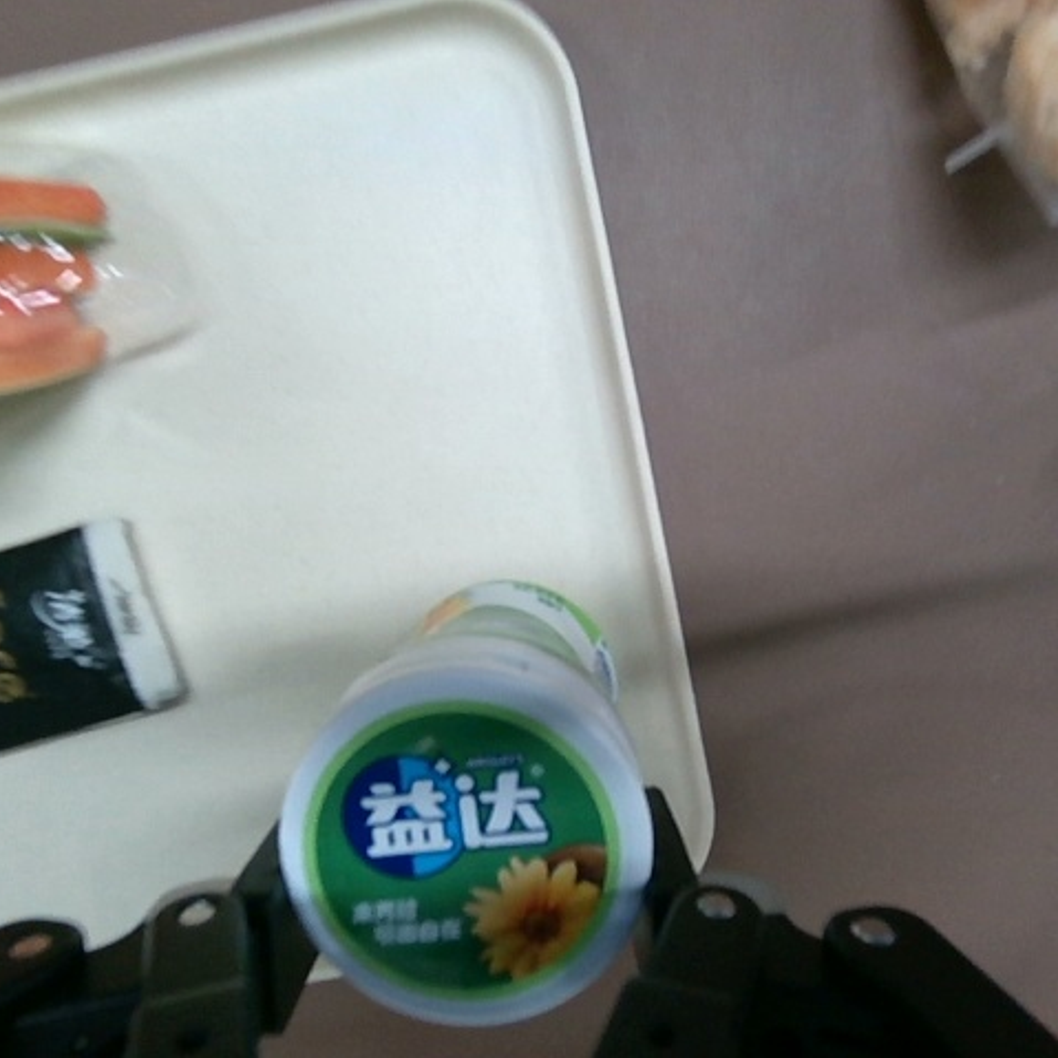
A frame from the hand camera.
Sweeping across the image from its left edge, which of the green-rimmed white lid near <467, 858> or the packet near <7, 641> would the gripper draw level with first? The packet.
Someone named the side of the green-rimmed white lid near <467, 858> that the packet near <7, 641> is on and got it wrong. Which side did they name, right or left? Right.
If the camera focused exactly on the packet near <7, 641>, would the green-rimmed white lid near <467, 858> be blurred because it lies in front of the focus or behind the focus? In front of the focus.
